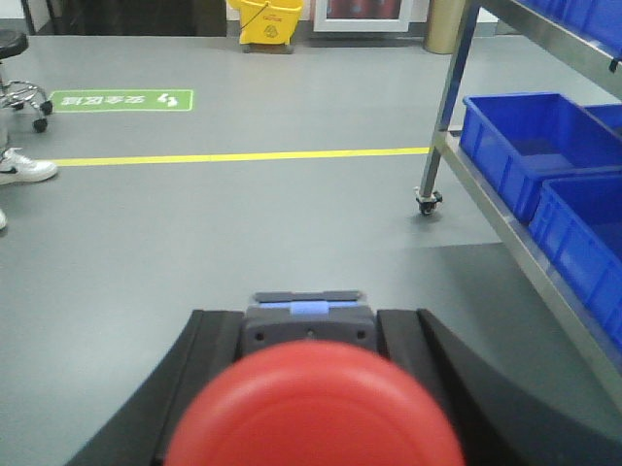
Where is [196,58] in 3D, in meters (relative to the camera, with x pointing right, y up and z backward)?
(-0.743, 1.045, -3.167)

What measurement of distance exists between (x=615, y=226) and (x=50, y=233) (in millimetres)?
1817

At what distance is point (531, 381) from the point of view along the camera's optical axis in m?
1.356

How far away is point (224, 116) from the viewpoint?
8.307 feet

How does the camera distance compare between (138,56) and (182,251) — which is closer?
(182,251)

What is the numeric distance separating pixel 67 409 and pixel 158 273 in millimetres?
502

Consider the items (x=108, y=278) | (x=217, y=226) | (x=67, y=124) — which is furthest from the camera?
(x=67, y=124)

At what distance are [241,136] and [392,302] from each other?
48.03 inches

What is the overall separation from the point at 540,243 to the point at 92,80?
102.09 inches

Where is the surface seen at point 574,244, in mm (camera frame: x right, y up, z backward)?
(598, -61, -1093)

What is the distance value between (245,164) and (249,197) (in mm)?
256

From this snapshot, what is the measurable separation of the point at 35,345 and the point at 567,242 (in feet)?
4.696

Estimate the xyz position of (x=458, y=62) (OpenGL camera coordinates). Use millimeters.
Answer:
(467, 489, -1521)

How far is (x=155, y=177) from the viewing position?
2.060 meters

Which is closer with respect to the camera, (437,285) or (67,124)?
(437,285)

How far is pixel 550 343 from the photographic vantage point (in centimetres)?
146.8

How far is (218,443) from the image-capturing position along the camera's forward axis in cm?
7.5

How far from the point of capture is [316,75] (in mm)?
3045

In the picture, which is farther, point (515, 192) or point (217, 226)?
point (217, 226)

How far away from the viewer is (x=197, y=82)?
112.57 inches

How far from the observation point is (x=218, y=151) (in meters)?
2.249

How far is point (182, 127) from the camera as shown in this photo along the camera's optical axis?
95.10 inches

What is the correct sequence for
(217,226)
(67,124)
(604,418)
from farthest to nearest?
(67,124) > (217,226) > (604,418)
